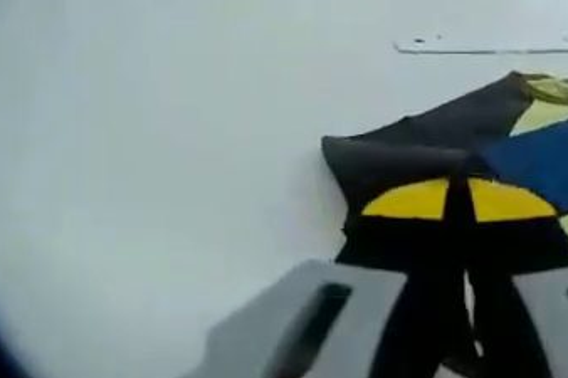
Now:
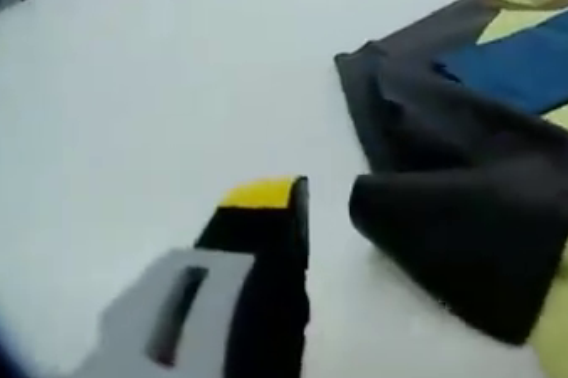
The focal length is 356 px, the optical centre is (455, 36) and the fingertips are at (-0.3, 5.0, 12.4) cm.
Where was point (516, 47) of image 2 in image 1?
[547, 143]
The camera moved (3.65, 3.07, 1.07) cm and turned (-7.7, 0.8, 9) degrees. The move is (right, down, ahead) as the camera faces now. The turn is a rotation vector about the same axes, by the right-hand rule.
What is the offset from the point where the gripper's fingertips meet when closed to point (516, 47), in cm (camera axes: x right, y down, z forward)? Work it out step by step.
Same point in image 1: (547, 143)
Lens distortion: too large to triangulate
Depth by eye ≈ 29.8 cm
Right of the camera = (x - centre x) · depth / focal length = (516 - 455) · 29.8 / 356 = 5.1 cm
Down from the camera = (y - centre y) · depth / focal length = (47 - 36) · 29.8 / 356 = 0.9 cm
From the fingertips = (right, down, depth) - fingertips = (5.1, 0.9, 29.8) - (-0.3, 5.0, 12.4) = (5.4, -4.1, 17.4) cm
Between the fingers? no
